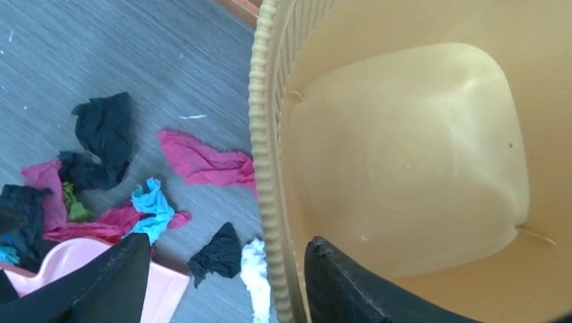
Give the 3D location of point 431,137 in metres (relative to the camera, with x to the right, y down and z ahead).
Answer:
(0.091, -0.015, 0.293)

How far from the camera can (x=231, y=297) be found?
15.88 inches

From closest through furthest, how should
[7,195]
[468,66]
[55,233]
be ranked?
[468,66] → [7,195] → [55,233]

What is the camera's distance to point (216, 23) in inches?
15.38

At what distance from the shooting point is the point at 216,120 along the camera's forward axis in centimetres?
39.5

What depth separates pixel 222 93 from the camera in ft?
1.292

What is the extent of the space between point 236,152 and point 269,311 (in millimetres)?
148

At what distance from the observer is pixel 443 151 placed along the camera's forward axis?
29.4 centimetres

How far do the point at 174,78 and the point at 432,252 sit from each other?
0.255 metres

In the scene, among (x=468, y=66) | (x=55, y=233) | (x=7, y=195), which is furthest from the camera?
(x=55, y=233)

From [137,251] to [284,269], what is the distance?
45mm

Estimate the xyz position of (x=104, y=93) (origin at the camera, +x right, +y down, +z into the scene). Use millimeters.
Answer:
(-166, -62, 388)

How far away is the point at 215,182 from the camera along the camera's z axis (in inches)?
15.32

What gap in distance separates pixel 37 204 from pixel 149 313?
0.144m

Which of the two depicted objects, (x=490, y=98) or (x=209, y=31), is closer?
(x=490, y=98)

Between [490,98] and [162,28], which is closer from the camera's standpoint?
[490,98]

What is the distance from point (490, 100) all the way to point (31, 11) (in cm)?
38.1

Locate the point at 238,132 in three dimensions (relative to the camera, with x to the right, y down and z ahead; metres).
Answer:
(-0.044, -0.026, 0.396)

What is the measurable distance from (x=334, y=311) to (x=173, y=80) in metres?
0.326

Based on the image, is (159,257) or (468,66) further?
(159,257)

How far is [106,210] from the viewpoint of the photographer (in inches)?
15.46

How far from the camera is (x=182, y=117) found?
1.288 ft

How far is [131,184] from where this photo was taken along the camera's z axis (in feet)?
1.287
